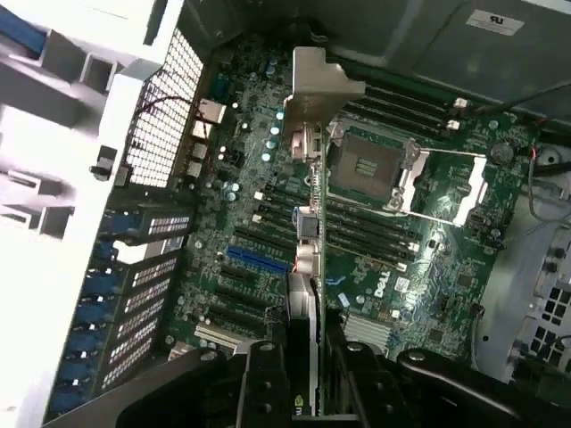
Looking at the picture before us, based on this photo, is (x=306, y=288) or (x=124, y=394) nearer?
(x=124, y=394)

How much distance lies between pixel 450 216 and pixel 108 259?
293 millimetres

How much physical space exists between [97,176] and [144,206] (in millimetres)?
48

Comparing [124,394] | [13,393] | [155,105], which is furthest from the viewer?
[13,393]

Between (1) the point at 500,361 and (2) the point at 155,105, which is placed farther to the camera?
(1) the point at 500,361

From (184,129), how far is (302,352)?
0.234 metres

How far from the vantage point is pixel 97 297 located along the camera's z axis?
0.237m

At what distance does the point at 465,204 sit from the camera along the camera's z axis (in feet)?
0.933

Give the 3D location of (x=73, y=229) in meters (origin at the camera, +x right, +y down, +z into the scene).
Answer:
(-0.119, 0.006, 0.196)

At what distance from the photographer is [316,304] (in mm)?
141

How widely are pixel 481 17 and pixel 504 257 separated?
222 millimetres

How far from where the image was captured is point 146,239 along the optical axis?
25.4cm

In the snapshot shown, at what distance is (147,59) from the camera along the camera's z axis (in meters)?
0.207

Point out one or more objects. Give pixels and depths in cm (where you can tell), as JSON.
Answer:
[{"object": "motherboard", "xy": [420, 293], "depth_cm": 33.3}, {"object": "gpu", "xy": [312, 116]}]

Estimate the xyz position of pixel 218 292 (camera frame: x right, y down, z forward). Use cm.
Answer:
(-6.4, 7.2, 33.7)

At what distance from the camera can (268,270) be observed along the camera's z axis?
0.342m

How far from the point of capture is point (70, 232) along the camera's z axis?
0.644 feet

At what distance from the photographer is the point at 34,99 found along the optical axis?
309 mm
